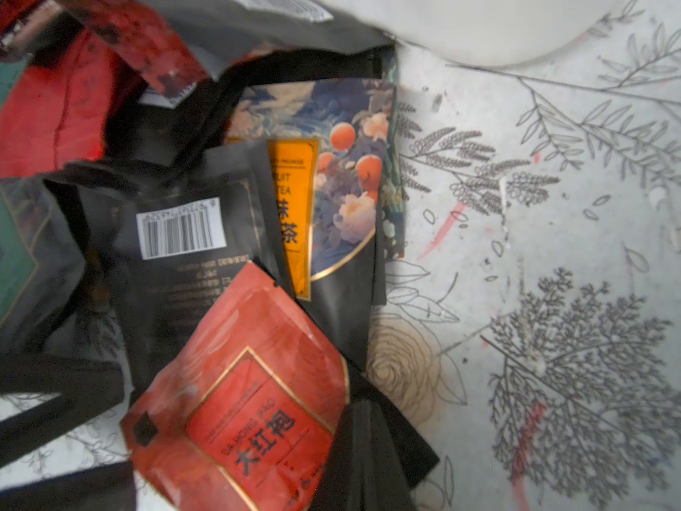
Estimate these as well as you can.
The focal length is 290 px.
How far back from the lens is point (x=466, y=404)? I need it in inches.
approximately 3.6 in
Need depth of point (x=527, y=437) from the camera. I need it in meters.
approximately 0.084 m
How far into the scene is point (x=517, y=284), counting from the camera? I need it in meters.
approximately 0.090 m
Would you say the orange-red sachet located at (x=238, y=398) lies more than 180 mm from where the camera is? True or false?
false
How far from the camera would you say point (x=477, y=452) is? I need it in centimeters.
approximately 8.8 cm
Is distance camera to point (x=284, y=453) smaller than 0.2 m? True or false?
true
